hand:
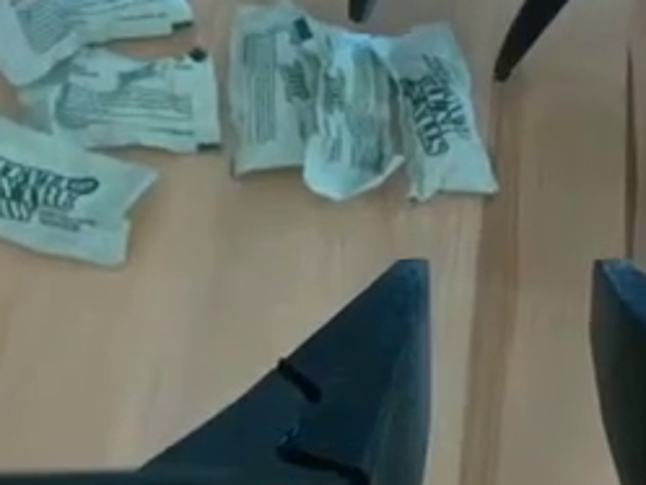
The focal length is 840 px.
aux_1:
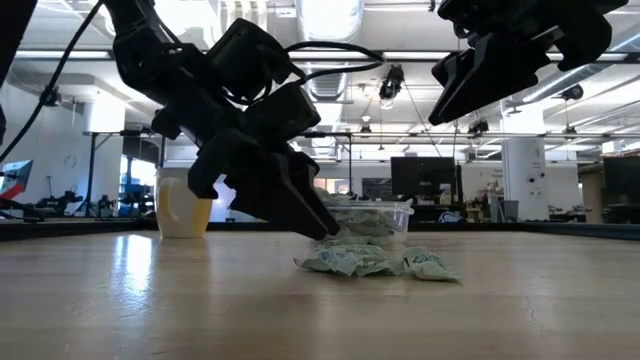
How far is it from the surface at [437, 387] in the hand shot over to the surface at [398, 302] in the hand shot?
13.9 centimeters.
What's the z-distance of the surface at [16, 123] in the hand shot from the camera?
23.5 centimeters.
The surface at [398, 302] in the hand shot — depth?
9.1 centimeters.
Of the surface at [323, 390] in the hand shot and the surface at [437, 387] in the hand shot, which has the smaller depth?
The surface at [323, 390] in the hand shot.
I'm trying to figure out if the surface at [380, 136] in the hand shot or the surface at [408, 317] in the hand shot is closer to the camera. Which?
The surface at [408, 317] in the hand shot.
